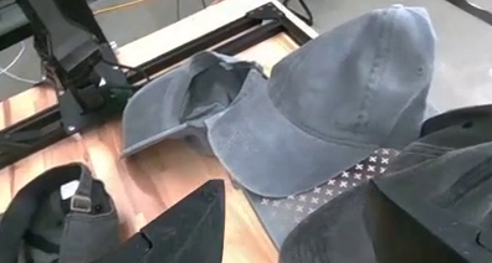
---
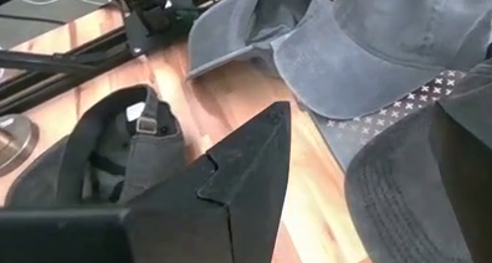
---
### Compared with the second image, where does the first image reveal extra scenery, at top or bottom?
Top.

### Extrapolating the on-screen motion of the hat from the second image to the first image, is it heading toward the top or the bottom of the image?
The bottom.

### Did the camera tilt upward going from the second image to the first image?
Yes.

